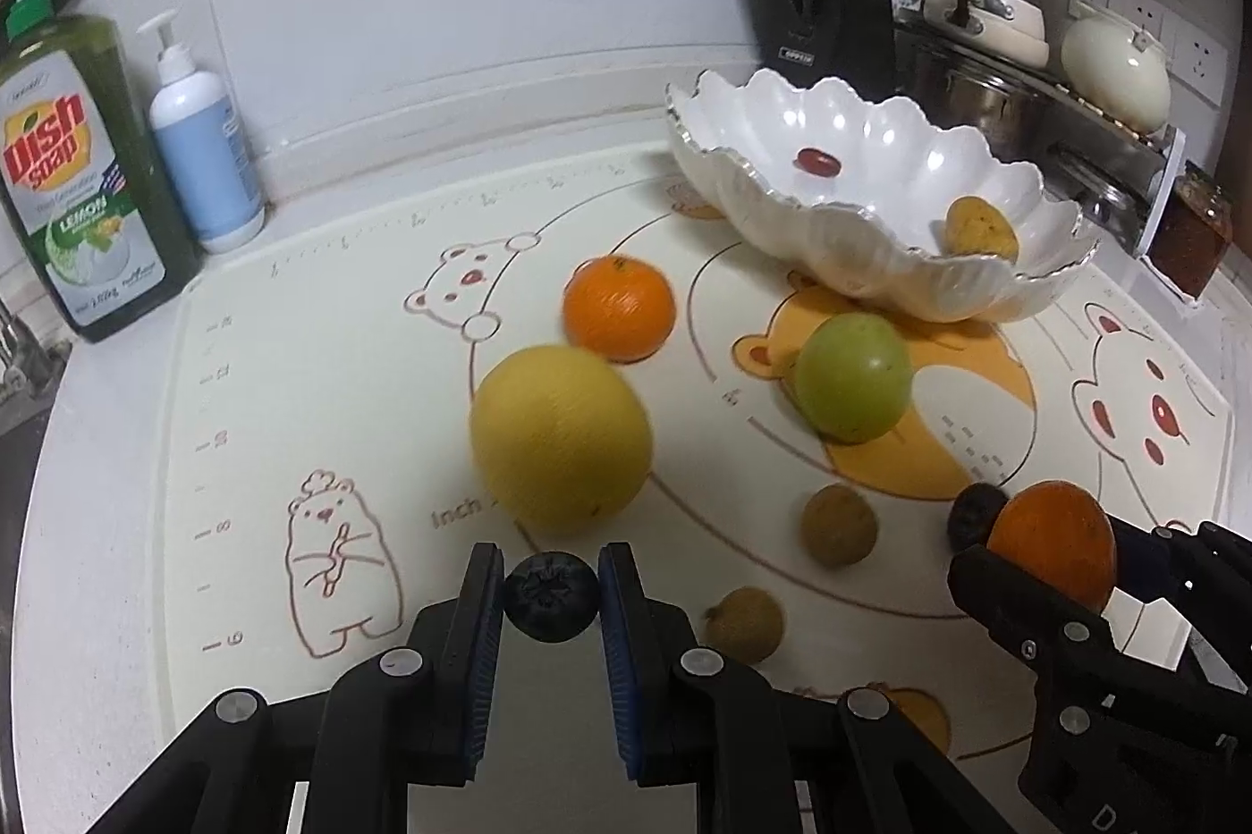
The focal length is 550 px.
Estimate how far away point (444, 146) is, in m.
0.418
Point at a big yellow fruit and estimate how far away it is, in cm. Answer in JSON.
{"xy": [562, 439], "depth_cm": 14.4}
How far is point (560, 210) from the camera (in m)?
0.328
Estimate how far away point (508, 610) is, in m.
0.118
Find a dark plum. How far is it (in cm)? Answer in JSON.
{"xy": [973, 515], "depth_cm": 14.6}
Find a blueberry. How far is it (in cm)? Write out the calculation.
Location: (550, 597)
Opposite edges: (551, 551), (551, 643)
Size in the image = 643 - 551 = 92 px
Real size ≈ 2.1 cm
Distance from the camera = focal length * real size / size in the image = 550 * 2.1 / 92 = 12.6 cm
